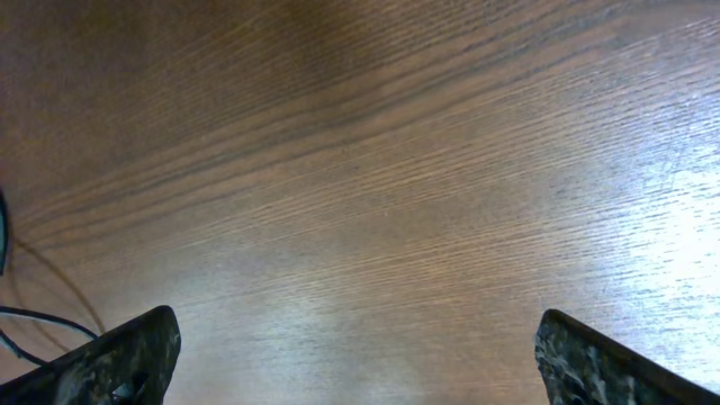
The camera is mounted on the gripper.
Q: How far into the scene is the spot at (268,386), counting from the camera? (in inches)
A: About 11.3 inches from the camera.
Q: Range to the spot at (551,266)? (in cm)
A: I'd say 18.5 centimetres.
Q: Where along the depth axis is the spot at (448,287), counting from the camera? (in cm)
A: Looks like 20.5 centimetres.
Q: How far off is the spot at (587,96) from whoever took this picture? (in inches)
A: The depth is 5.8 inches.
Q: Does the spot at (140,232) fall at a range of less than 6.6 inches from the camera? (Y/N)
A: N
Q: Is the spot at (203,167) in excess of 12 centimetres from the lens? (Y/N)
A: Y
